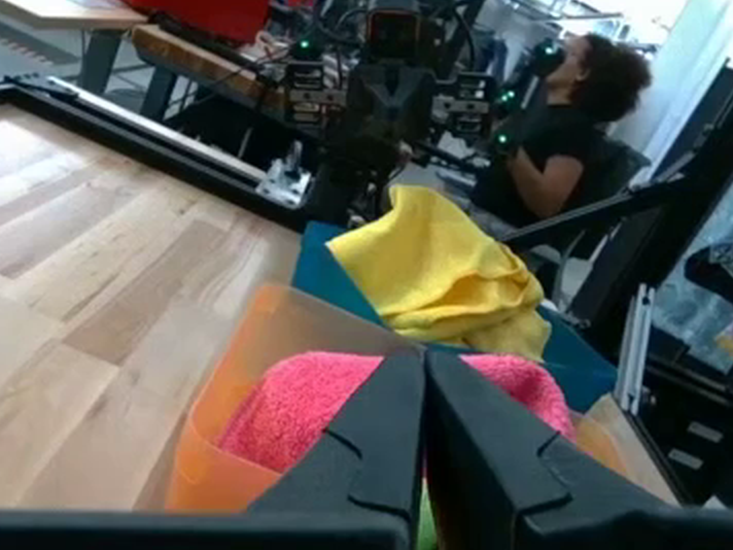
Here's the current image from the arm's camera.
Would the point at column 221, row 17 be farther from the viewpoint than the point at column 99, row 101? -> Yes.
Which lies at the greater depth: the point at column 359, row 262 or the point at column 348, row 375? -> The point at column 359, row 262.
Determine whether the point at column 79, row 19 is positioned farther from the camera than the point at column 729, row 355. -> No.
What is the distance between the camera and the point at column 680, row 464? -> 85.2 cm.
